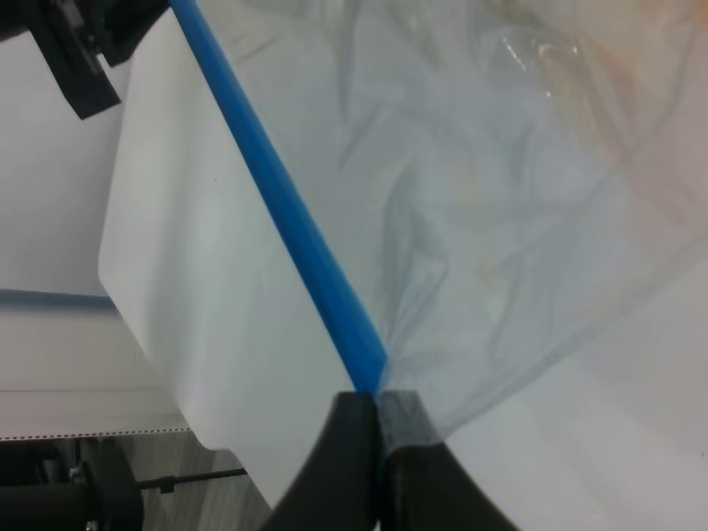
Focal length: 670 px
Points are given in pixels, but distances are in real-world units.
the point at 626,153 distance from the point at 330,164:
0.179 meters.
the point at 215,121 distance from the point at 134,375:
0.476 meters.
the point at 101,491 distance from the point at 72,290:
0.374 meters.
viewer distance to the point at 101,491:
0.450 meters.
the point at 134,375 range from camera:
0.867 meters.
